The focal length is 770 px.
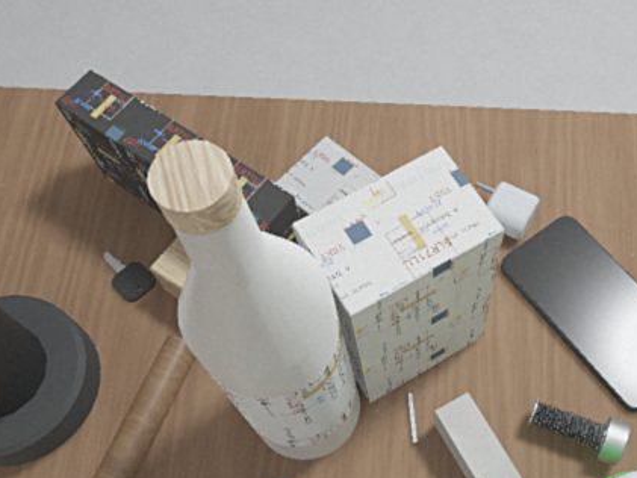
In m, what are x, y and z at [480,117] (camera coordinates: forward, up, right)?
(0.652, 0.103, 0.137)

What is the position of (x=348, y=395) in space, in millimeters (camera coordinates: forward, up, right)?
(483, -99, 19)

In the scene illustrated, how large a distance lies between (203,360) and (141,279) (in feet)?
0.823

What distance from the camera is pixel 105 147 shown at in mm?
590

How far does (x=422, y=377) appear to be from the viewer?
550 mm

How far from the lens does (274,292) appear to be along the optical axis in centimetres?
34.7

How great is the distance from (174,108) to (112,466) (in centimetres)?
31.1

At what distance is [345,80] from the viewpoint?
155.2 cm

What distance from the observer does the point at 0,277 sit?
632mm

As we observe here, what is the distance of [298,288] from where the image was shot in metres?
0.360

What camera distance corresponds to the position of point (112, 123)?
0.567 m

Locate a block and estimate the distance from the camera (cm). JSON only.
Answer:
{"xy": [478, 453], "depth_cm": 48.5}

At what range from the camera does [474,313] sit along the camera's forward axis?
506 millimetres

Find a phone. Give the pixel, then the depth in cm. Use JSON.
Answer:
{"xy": [601, 313], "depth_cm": 54.7}
